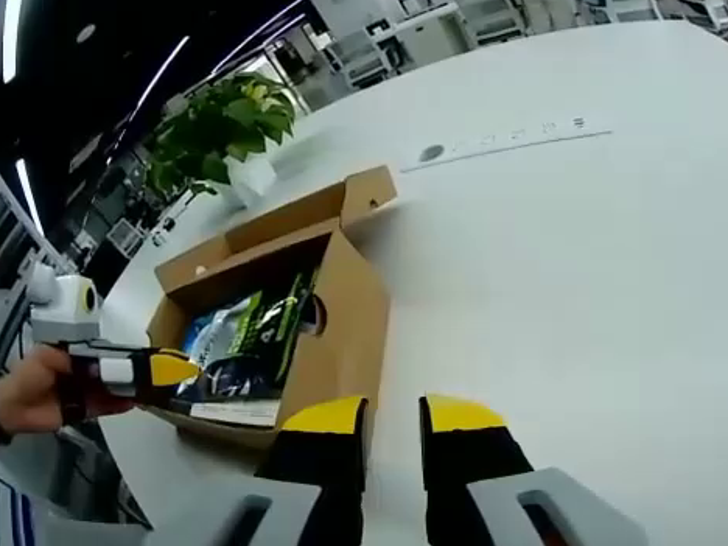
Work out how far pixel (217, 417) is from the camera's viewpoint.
The depth is 0.216 m.
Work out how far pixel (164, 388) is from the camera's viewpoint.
The depth is 0.256 m.
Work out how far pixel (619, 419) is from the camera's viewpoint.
The depth is 0.132 m.
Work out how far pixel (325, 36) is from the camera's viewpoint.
The depth is 4.386 m.
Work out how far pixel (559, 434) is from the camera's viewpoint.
The depth is 0.150 m.
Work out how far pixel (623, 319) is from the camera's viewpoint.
The depth is 0.166 m.
